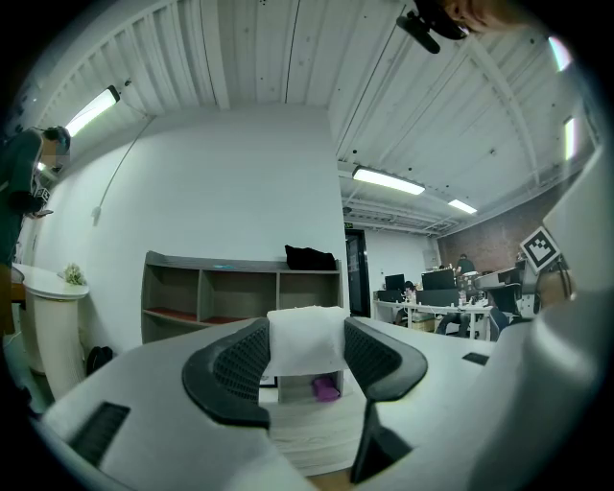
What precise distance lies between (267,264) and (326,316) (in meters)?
0.580

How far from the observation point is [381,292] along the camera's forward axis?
2.949 metres

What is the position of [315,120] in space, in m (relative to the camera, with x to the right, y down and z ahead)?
(0.086, -1.096, 1.033)

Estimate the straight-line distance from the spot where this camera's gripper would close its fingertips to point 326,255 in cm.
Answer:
54.1

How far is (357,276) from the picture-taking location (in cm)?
365.7

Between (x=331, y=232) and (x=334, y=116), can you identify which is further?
(x=334, y=116)

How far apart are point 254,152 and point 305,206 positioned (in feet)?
1.674

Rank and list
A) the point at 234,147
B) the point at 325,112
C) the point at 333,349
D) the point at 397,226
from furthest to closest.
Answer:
the point at 397,226
the point at 325,112
the point at 234,147
the point at 333,349

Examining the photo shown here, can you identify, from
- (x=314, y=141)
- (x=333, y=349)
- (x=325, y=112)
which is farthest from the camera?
(x=325, y=112)

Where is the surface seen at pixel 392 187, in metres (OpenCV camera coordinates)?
(1.157, -0.757, 1.660)

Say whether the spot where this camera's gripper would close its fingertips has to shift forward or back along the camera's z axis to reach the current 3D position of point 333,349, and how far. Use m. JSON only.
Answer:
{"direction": "back", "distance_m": 0.022}

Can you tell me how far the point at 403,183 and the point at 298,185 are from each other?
1.579 metres

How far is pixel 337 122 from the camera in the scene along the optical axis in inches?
50.37

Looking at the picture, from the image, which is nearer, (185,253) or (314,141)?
(185,253)

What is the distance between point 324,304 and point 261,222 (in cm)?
51.0

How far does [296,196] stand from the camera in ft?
2.539

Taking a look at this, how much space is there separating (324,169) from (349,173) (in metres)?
1.147

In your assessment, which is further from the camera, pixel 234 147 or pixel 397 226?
pixel 397 226

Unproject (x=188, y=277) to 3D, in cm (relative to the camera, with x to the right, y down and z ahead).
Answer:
(-55.6, 15.8, 56.6)

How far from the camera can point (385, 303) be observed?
276.3 cm

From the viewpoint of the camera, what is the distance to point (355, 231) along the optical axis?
3.731m

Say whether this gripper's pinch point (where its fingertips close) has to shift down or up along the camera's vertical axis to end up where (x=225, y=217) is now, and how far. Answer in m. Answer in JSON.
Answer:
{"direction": "up", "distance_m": 0.193}

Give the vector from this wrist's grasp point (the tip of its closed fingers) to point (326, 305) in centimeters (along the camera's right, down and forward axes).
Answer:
(9.4, 23.8, 54.2)

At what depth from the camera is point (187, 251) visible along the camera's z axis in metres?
0.591

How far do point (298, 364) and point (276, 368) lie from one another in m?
0.016

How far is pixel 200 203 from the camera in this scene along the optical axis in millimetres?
663

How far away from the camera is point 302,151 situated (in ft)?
2.899
